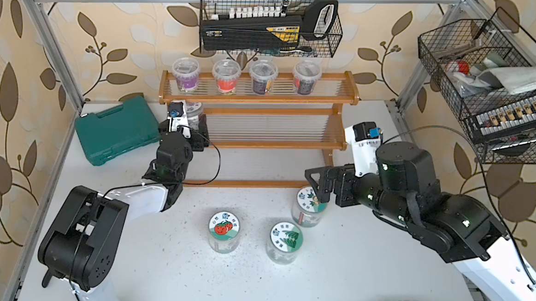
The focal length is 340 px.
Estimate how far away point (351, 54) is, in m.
1.10
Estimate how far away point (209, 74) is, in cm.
81.9
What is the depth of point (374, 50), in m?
1.10
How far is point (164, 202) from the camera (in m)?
0.69
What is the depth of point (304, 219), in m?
0.90
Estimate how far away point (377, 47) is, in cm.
108.2
